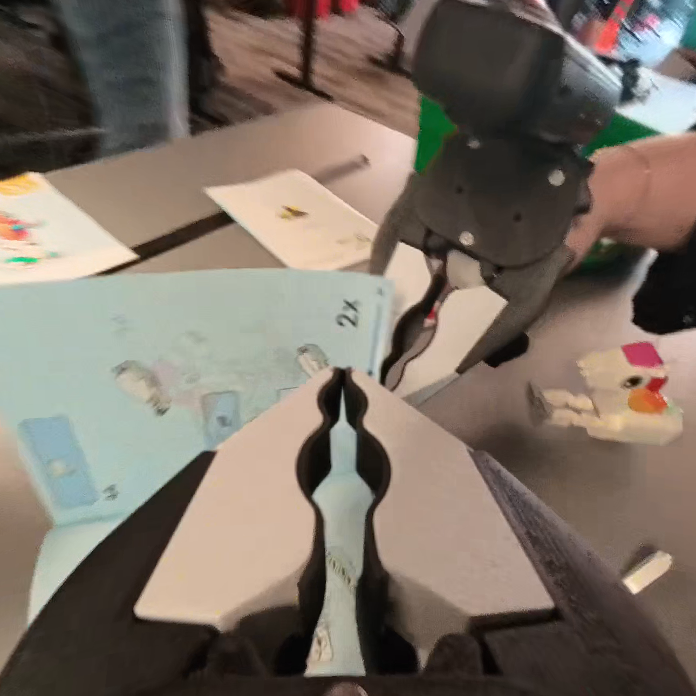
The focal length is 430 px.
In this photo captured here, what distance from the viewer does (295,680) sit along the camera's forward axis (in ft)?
0.155

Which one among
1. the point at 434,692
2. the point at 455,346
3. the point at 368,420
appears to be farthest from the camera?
the point at 455,346

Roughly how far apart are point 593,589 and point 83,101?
131.49 inches

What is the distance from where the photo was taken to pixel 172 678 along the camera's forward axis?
0.165 ft

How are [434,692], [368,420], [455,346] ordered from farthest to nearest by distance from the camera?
[455,346]
[368,420]
[434,692]

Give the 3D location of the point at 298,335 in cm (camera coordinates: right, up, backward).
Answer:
(-2.0, 0.3, -18.2)

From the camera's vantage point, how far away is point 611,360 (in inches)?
10.92

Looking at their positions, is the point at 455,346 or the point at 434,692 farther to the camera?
the point at 455,346

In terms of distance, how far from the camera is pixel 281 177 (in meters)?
0.536

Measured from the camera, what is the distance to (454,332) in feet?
0.718

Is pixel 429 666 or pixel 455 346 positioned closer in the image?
pixel 429 666

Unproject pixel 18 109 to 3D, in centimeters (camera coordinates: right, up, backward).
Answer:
(-169.9, 119.1, -246.8)

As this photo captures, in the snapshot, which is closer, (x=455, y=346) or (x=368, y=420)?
(x=368, y=420)

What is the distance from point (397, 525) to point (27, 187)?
0.507m

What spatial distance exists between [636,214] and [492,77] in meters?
0.172

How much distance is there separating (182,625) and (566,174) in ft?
0.714

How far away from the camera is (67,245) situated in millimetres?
382

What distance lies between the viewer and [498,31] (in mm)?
131

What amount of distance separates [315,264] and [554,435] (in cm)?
25.4

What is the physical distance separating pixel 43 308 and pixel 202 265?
243 mm

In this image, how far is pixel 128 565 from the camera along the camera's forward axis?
2.60 inches

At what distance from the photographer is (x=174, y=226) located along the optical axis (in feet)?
1.420

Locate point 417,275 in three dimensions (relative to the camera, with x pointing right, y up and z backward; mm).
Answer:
(35, 34, -230)
